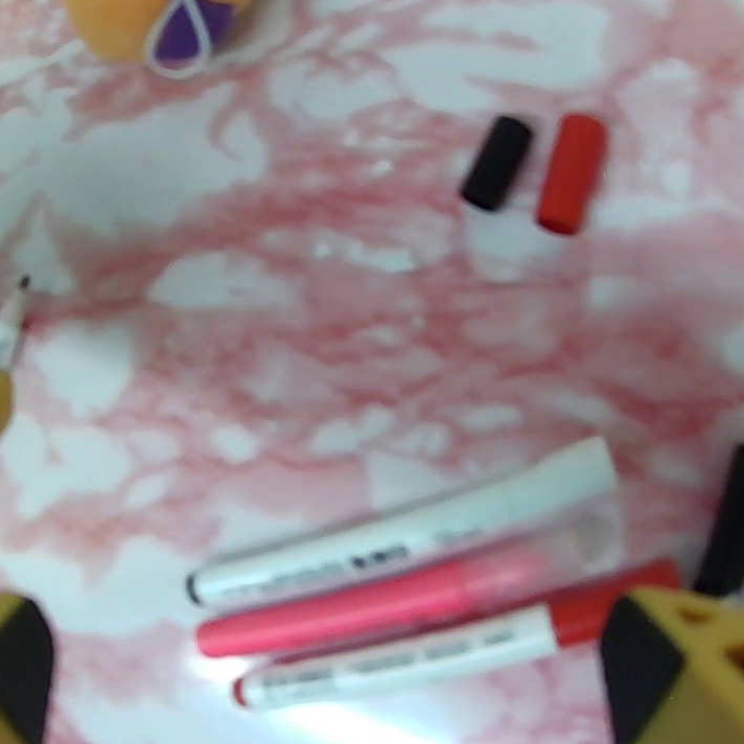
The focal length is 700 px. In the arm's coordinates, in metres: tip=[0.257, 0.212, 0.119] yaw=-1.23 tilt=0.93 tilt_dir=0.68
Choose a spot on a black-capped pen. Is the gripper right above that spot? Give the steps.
Black-capped pen: at (741, 512)
Spot straight below the gripper: (495, 605)
Offset right in the picture ≈ 0.073 m
Offset up in the picture ≈ 0.019 m
Picture right, in the arm's axes = (cos(yaw), sin(yaw)) = (cos(-1.23), sin(-1.23)) = (0.334, -0.942)
Picture up, in the arm's axes = (-sin(yaw), cos(yaw)) = (0.942, 0.334)
Move = offset right * picture right + offset up * picture up = 0.073 * (0.334, -0.942) + 0.019 * (0.942, 0.334) = (0.042, -0.062) m
Target = tip + move = (0.257, 0.212) + (0.042, -0.062) = (0.299, 0.150) m
Distance to move = sqrt(0.042^2 + (-0.062)^2) = 0.075 m
Lined up (within 0.02 m)? 0.075 >= 0.02, so no
